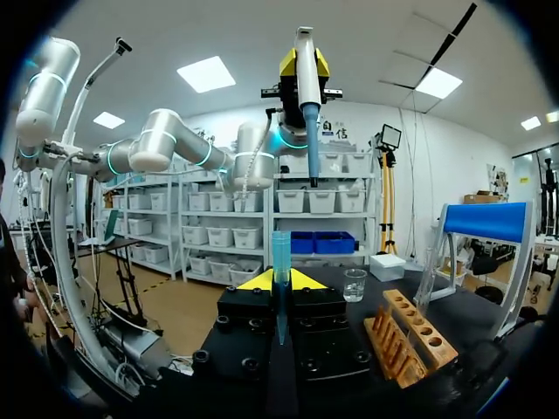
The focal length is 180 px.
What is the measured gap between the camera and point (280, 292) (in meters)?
0.11

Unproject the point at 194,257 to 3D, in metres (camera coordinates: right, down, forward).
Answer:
(-1.245, 0.743, 2.296)

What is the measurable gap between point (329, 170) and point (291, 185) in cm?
61.6

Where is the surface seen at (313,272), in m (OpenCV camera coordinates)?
(0.121, 0.278, 0.704)

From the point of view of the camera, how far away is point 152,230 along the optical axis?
2.71 metres

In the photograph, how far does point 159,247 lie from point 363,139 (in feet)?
11.64

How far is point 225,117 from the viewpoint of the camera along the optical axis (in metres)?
2.66

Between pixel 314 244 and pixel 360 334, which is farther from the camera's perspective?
pixel 314 244

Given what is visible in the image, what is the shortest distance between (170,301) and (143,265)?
57.43 inches

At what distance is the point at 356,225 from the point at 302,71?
2394 mm

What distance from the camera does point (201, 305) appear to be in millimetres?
1553

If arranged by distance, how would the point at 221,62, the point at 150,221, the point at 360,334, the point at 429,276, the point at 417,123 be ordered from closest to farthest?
the point at 360,334
the point at 429,276
the point at 221,62
the point at 417,123
the point at 150,221

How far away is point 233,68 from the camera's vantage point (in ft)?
5.65

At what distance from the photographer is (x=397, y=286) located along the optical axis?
475 millimetres

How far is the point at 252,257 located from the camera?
2.24 metres

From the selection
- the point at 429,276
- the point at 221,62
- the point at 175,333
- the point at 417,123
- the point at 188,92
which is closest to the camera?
the point at 429,276

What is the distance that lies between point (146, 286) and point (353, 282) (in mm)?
2454

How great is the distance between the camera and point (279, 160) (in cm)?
238.6

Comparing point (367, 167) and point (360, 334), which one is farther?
point (367, 167)

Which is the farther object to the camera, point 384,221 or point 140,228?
point 140,228

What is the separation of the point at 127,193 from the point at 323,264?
3.31 metres

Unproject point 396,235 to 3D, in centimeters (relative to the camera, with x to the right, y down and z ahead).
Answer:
(161.7, 44.4, 223.7)

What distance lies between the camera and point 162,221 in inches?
105.85
